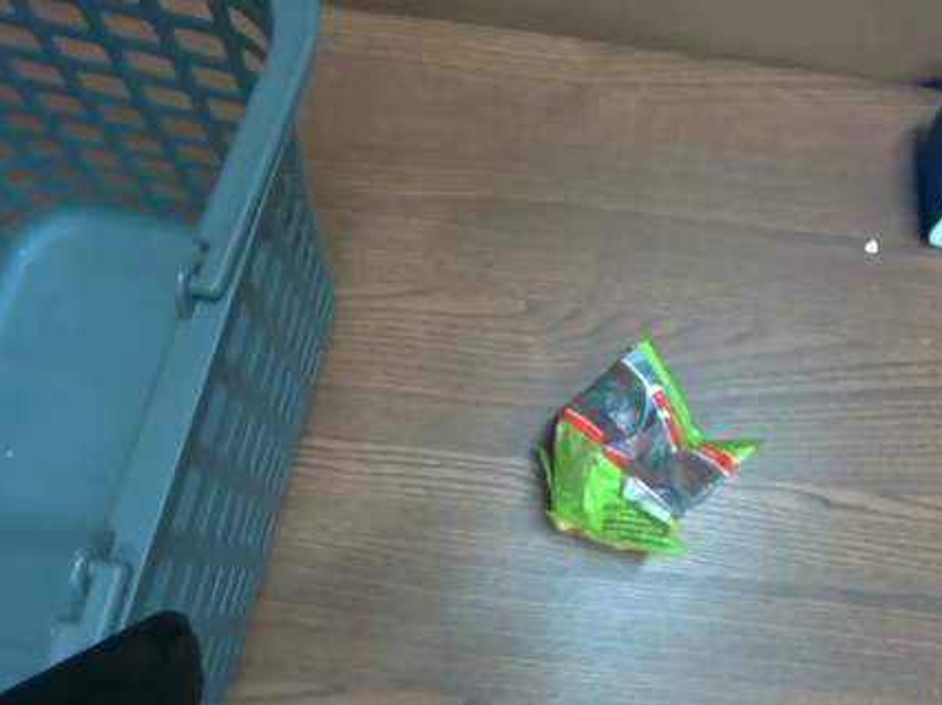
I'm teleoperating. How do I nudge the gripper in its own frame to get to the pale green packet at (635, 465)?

right by 4.5 cm, then down by 18.0 cm, then forward by 34.4 cm

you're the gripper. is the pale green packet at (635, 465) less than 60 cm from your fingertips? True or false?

true

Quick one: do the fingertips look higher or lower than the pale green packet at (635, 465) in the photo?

lower

